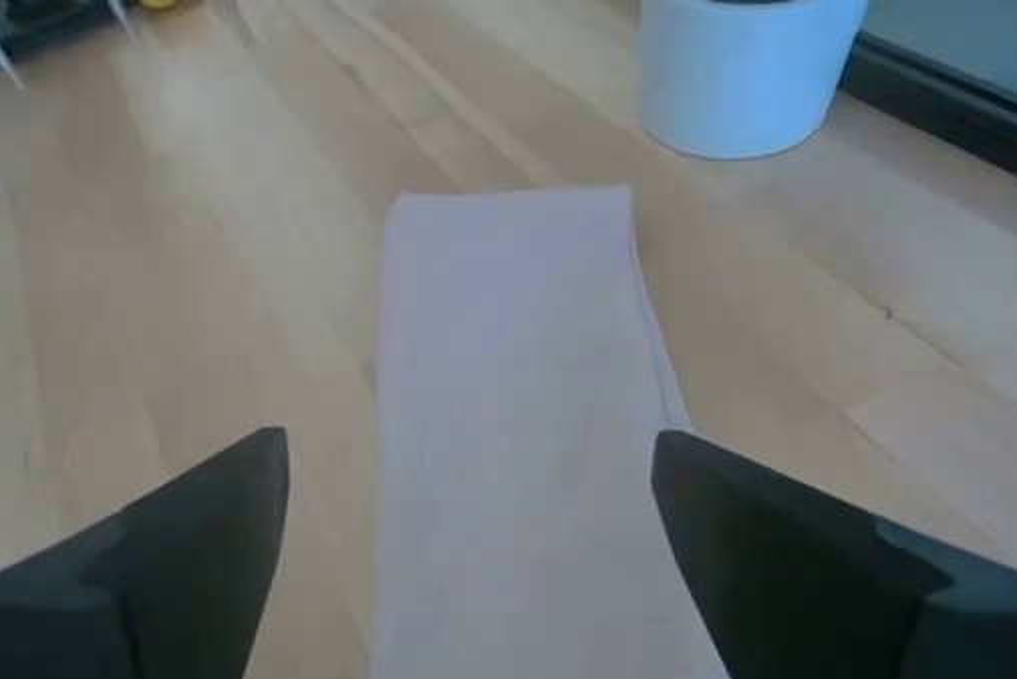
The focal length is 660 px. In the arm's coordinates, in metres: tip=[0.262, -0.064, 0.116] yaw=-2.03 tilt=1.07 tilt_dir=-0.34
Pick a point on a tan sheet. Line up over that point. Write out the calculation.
Tan sheet: at (508, 405)
Spot straight below the gripper: (539, 670)
Gap right in the picture ≈ -0.001 m
Gap up in the picture ≈ 0.093 m
Picture right, in the arm's axes = (cos(yaw), sin(yaw)) = (cos(-2.03), sin(-2.03)) = (-0.443, -0.896)
Picture up, in the arm's axes = (-sin(yaw), cos(yaw)) = (0.896, -0.443)
Move = gap right × picture right + gap up × picture up = -0.001 × (-0.443, -0.896) + 0.093 × (0.896, -0.443) = (0.084, -0.040) m
Target = tip + move = (0.262, -0.064) + (0.084, -0.040) = (0.346, -0.104) m
Distance to move = √(0.084² + (-0.040)²) = 0.093 m
Already lined up (within 0.02 m)? 0.093 ≥ 0.02, so no
